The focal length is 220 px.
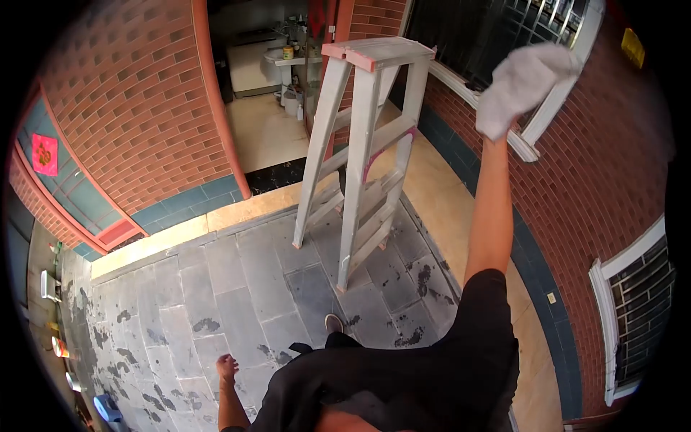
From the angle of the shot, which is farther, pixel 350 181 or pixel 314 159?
pixel 314 159

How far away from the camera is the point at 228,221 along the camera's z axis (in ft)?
5.348

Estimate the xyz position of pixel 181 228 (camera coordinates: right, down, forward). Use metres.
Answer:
(-1.459, 0.144, 1.539)

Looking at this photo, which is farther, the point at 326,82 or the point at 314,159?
the point at 314,159

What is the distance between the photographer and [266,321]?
131.7 cm

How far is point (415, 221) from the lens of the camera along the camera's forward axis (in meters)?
1.841

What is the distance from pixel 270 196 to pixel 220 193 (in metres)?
0.437

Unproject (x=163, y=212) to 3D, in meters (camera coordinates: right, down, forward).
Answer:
(-1.527, 0.004, 1.366)

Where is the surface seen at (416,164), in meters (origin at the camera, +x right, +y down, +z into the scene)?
(0.690, -0.475, 2.092)

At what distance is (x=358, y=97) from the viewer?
0.503 meters

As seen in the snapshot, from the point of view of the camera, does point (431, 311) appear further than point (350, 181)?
Yes

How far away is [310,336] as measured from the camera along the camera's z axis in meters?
1.310

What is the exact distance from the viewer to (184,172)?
1225 millimetres

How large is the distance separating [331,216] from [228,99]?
226.5 centimetres

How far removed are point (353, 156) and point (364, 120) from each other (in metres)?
0.126

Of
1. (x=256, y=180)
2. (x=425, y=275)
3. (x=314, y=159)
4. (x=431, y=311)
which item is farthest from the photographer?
(x=256, y=180)

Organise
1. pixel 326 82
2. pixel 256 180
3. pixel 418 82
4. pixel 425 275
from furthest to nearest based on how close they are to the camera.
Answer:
1. pixel 256 180
2. pixel 425 275
3. pixel 418 82
4. pixel 326 82

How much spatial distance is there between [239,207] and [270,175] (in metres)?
0.400

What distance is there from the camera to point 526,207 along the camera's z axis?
149.9cm

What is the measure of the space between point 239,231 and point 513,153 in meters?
2.385

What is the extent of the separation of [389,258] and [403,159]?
92.4 centimetres

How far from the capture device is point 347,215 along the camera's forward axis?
0.856 meters

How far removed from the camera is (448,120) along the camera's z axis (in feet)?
6.711
